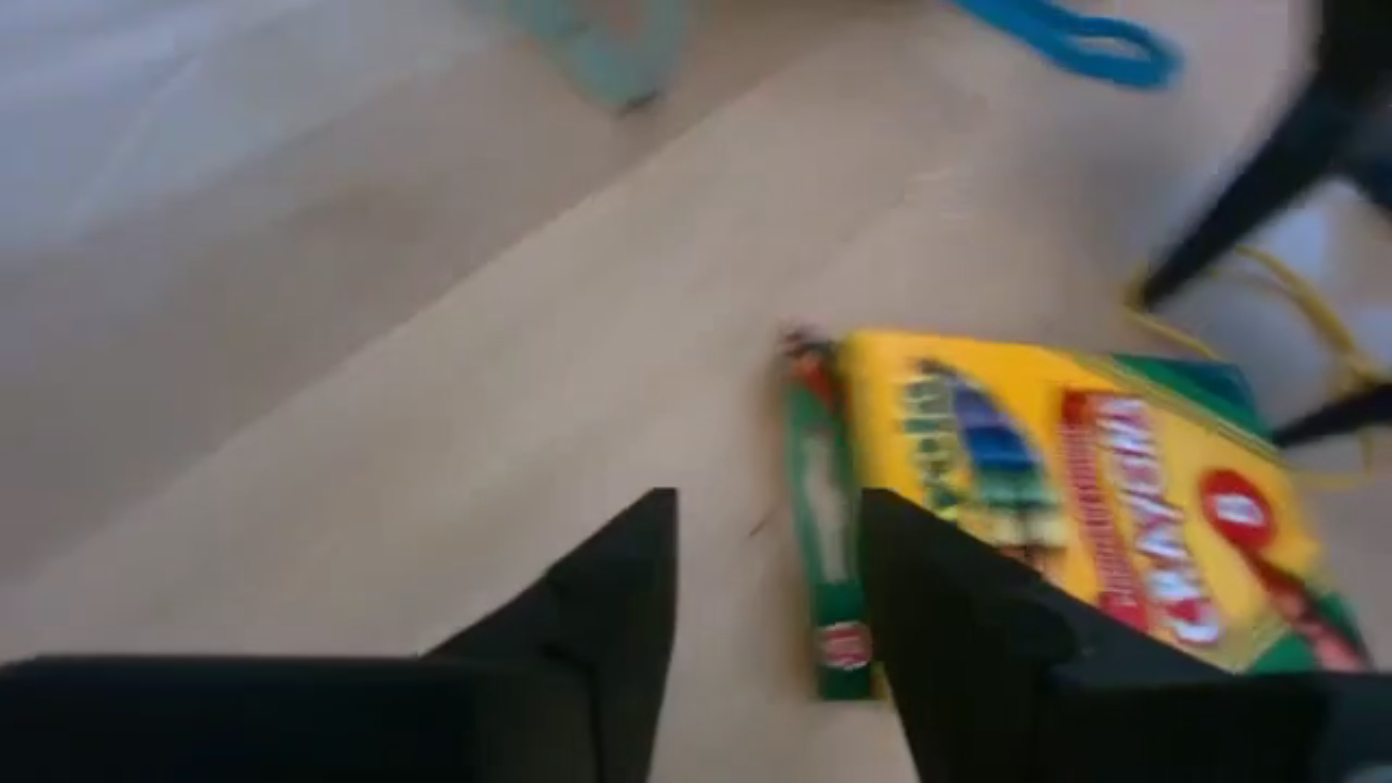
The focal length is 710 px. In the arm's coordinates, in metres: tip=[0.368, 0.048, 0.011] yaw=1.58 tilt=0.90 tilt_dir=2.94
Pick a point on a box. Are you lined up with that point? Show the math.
Box: pixel (1095, 457)
Spot straight below the gripper: (729, 560)
Gap right in the image ≈ 0.072 m
Gap up in the image ≈ 0.021 m
Image right, in the arm's axes = (cos(yaw), sin(yaw)) = (cos(1.58), sin(1.58)) = (-0.009, 1.000)
Image up, in the arm's axes = (-sin(yaw), cos(yaw)) = (-1.000, -0.009)
Move = gap right × image right + gap up × image up = 0.072 × (-0.009, 1.000) + 0.021 × (-1.000, -0.009) = (-0.022, 0.072) m
Target = tip + move = (0.368, 0.048) + (-0.022, 0.072) = (0.346, 0.120) m
Distance to move = √((-0.022)² + 0.072²) = 0.075 m
Lined up (within 0.02 m)? 0.075 ≥ 0.02, so no
